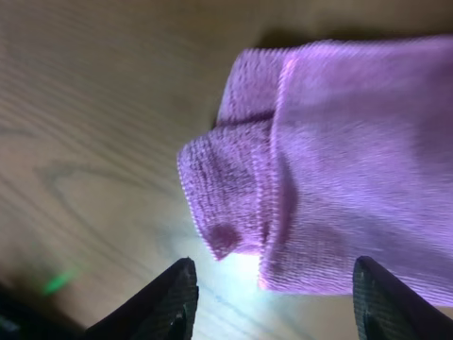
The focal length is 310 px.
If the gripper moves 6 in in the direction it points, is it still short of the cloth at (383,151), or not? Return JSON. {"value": false}
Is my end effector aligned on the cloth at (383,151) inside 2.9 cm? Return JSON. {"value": false}
